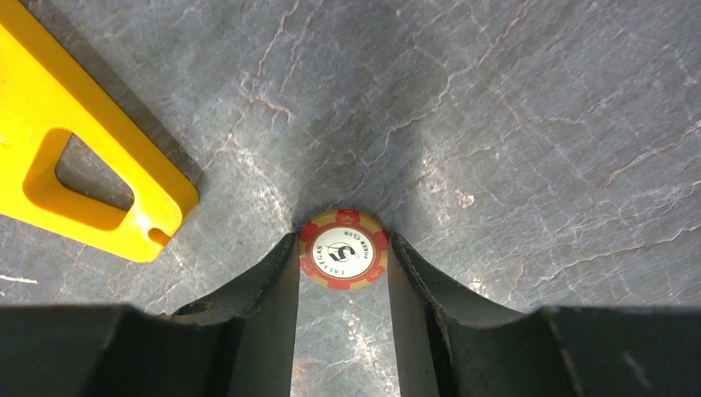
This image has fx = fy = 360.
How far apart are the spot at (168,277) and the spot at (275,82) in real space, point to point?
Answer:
~4.1 in
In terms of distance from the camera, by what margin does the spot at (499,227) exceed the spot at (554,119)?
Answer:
~0.8 in
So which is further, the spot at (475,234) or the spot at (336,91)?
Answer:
the spot at (475,234)
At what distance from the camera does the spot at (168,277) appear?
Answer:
~6.5 in
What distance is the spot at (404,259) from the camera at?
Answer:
~4.4 in
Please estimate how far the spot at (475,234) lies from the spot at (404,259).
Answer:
~2.1 in
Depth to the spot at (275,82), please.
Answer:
~4.9 in
